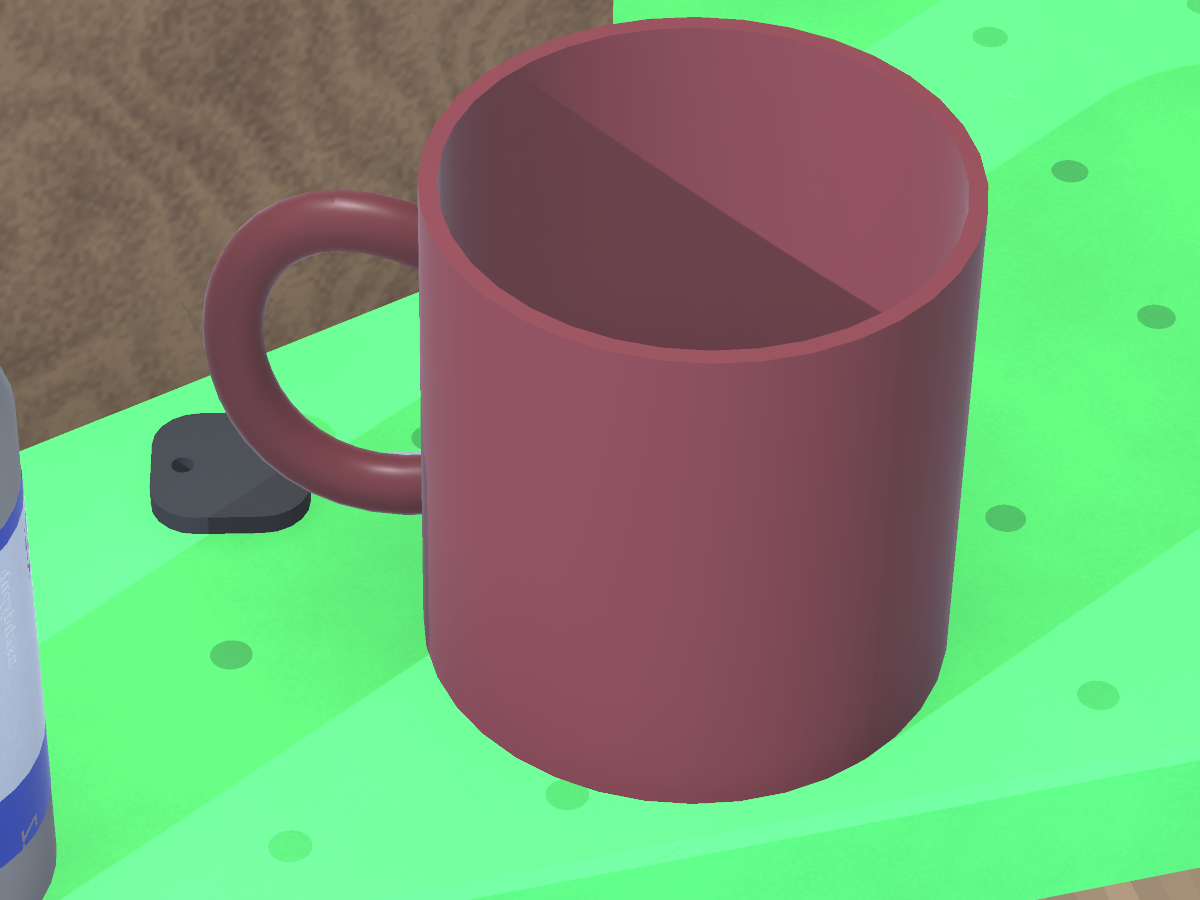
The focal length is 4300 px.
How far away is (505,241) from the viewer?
2.308 feet

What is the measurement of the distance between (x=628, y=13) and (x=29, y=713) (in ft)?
0.85

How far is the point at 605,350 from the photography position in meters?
0.63

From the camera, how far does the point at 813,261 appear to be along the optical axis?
71.7 cm

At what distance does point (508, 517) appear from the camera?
2.176 feet

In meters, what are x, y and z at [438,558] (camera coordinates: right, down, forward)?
(-0.026, 0.017, 0.691)

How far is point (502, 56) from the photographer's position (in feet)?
2.51

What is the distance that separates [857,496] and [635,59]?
0.287 feet

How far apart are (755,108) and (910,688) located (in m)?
0.10

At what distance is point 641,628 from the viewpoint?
66.4cm

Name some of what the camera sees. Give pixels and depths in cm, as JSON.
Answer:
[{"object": "mug", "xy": [653, 483], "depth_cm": 64.4}]

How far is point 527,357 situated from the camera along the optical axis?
639 millimetres

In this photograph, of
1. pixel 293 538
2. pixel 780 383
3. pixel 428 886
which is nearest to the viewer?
pixel 780 383

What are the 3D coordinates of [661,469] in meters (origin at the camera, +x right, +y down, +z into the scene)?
(0.009, 0.003, 0.643)

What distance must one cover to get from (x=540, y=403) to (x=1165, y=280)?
7.42 inches

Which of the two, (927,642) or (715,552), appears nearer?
(715,552)

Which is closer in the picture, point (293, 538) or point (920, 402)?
point (920, 402)

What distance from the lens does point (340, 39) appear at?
739mm
